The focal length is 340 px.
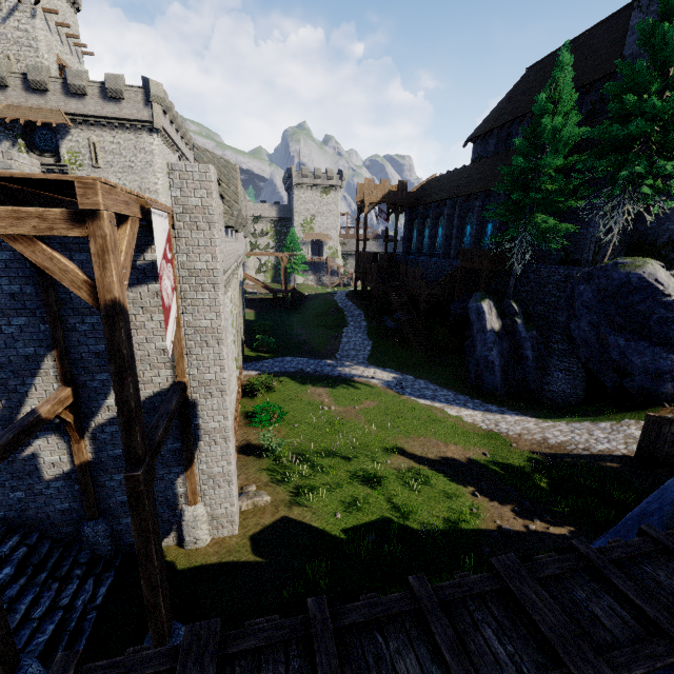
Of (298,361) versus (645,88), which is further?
(298,361)

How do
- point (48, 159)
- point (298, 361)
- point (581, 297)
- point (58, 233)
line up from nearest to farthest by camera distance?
point (58, 233) < point (581, 297) < point (298, 361) < point (48, 159)

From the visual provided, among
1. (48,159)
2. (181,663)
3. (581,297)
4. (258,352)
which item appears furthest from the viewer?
(48,159)

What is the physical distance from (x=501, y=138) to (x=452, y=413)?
26.6 metres

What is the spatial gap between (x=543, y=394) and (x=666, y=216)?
11882 millimetres

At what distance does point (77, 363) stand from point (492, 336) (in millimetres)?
21217

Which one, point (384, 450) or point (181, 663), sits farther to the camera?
point (384, 450)

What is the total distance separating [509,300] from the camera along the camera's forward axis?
22172 millimetres

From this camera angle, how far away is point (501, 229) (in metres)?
27.0

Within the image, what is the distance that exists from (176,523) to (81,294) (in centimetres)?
844

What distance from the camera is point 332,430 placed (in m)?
17.4

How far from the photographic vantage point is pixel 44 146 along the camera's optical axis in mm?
32156

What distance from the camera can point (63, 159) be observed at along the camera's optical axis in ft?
105

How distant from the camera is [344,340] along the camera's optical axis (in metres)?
31.5

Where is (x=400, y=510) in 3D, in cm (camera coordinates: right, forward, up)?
(226, 1198, -616)

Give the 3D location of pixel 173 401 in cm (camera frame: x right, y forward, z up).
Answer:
(-375, 772, -148)

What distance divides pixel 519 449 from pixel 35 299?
60.6 ft

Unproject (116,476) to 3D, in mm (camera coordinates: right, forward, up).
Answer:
(-6168, 9422, -3901)

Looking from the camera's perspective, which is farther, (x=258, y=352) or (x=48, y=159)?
(x=48, y=159)

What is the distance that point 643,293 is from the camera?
51.2 feet

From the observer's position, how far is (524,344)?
21281 millimetres

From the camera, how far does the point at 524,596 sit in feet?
10.5

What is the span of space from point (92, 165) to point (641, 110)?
4162 cm
